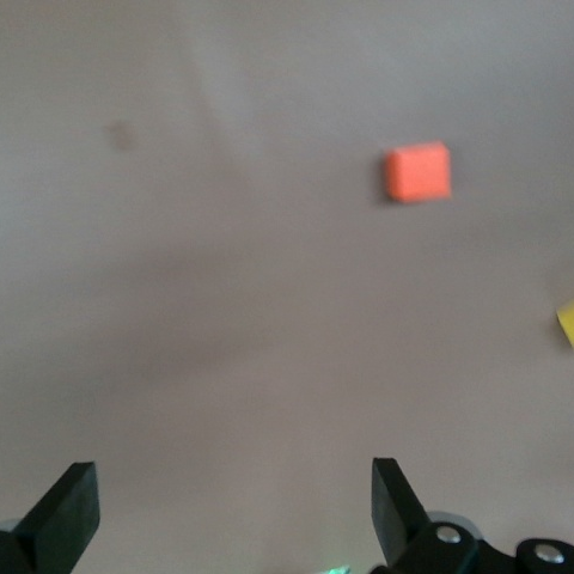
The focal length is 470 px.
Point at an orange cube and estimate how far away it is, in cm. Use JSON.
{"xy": [415, 168], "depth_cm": 46.4}
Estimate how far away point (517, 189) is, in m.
0.516
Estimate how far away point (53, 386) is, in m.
0.576
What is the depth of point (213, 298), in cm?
54.7
